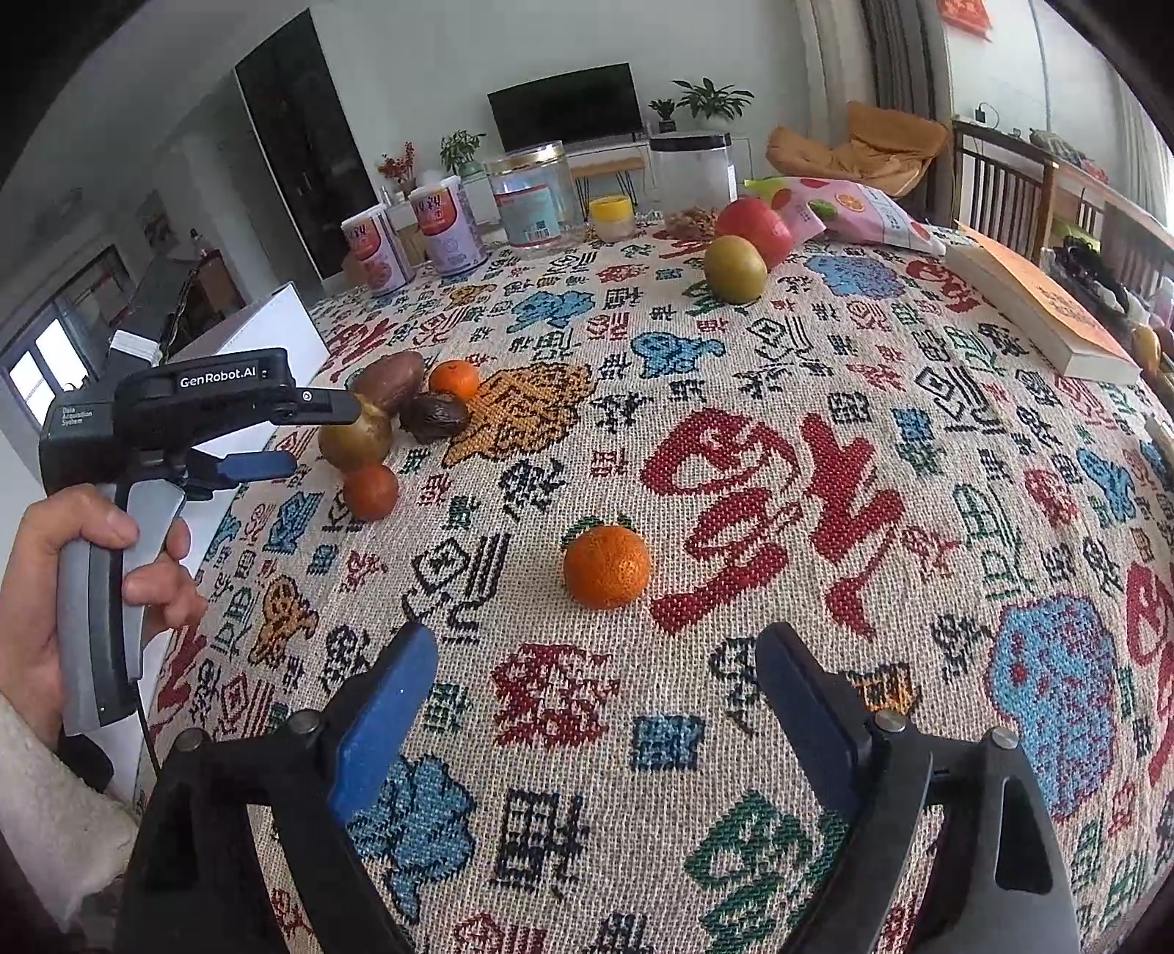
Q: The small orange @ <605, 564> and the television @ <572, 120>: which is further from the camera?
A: the television
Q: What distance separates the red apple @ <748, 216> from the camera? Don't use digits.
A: eleven inches
